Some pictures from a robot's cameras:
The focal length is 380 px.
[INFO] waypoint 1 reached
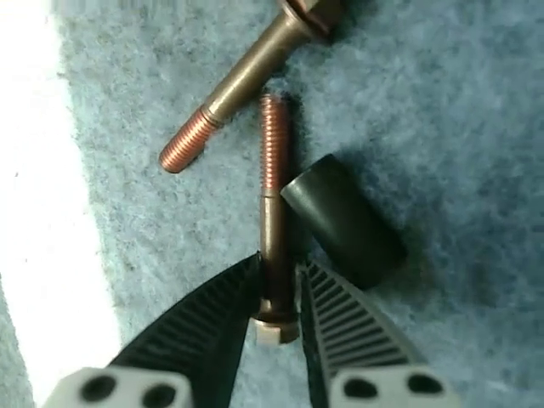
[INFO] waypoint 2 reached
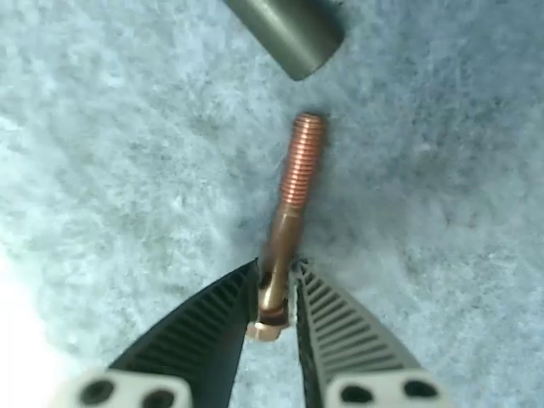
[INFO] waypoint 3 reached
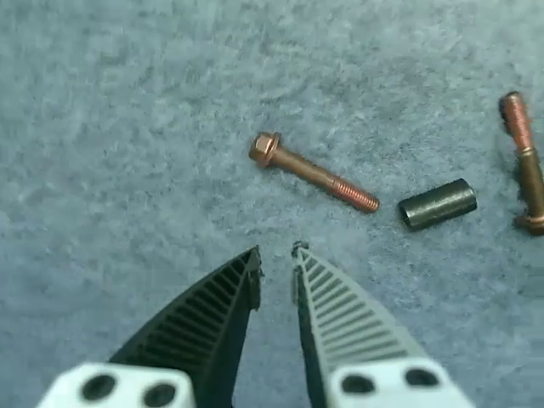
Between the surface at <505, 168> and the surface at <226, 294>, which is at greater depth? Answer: Between the surface at <226, 294> and the surface at <505, 168>, the one that lies farther from the camera is the surface at <505, 168>.
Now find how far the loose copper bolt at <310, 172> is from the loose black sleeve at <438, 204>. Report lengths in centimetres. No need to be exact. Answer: In the real scene, the loose black sleeve at <438, 204> and the loose copper bolt at <310, 172> are separated by 7 centimeters, point to point.
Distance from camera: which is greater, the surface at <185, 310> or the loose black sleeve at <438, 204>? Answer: Between the loose black sleeve at <438, 204> and the surface at <185, 310>, the one that lies farther from the camera is the loose black sleeve at <438, 204>.
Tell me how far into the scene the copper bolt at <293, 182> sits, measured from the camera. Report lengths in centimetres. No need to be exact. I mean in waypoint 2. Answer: Looking through the camera, the copper bolt at <293, 182> is about 12 centimeters away.
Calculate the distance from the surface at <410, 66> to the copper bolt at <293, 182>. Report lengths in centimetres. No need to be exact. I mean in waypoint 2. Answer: Taking depth into account, the surface at <410, 66> and the copper bolt at <293, 182> are 5 centimeters apart.
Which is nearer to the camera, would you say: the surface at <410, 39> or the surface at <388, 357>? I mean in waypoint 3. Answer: From the camera's viewpoint, the closer of the surface at <410, 39> and the surface at <388, 357> is the surface at <388, 357>.
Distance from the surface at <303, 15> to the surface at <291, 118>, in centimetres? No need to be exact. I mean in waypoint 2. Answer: The straight-line distance between the surface at <291, 118> and the surface at <303, 15> is 3 centimeters.
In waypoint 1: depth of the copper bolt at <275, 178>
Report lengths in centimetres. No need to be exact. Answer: Looking through the camera, the copper bolt at <275, 178> is about 11 centimeters away.
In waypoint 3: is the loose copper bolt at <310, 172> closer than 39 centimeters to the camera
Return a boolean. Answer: true
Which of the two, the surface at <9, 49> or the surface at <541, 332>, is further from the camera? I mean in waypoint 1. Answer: Depth comparison of the surface at <9, 49> and the surface at <541, 332>: the farther is the surface at <9, 49>.
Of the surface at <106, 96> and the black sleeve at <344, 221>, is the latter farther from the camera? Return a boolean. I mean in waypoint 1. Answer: false
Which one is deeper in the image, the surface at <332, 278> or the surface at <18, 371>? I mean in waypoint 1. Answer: Depth comparison of the surface at <18, 371> and the surface at <332, 278>: the farther is the surface at <18, 371>.
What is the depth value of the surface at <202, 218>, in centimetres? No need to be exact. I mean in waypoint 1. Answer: The estimated depth of the surface at <202, 218> from the camera is 14 centimeters.
